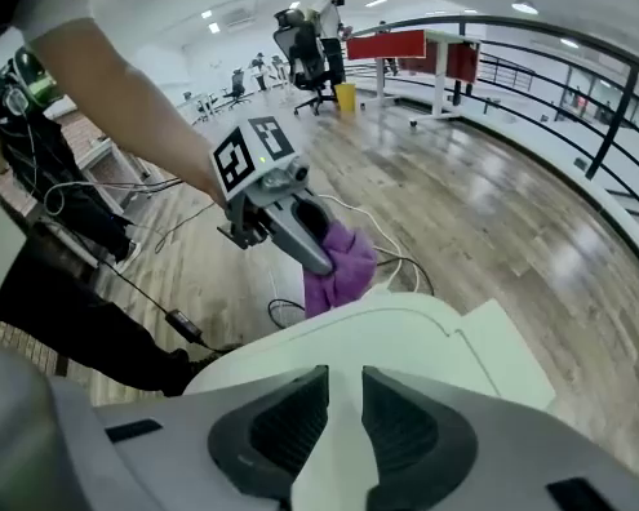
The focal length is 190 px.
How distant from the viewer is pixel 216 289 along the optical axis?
743mm

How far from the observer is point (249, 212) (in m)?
0.214

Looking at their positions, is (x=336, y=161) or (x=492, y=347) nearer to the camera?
(x=492, y=347)

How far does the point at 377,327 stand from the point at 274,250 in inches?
27.63

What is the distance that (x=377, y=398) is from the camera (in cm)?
8.0

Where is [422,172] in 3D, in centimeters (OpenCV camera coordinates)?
(54.9, -46.6, 93.8)

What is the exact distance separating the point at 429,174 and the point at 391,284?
2.355 ft

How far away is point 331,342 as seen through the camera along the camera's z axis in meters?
0.139

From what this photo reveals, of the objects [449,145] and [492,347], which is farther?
[449,145]

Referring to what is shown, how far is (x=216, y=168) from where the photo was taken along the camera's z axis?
0.653ft

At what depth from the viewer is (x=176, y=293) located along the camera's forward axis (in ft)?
2.582

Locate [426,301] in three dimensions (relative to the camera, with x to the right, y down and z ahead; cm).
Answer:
(8.9, 3.7, 14.4)

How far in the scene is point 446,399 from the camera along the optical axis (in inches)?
2.15

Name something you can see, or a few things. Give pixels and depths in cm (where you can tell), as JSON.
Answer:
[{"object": "cloth", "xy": [344, 270], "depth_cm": 22.2}, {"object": "bin", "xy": [425, 329], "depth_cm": 12.7}, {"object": "railing", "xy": [599, 97]}]

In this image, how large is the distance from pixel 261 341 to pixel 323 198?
2.866 feet

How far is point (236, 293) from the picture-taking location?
0.707m

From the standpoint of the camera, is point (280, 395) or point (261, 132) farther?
point (261, 132)

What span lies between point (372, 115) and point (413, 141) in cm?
79.6
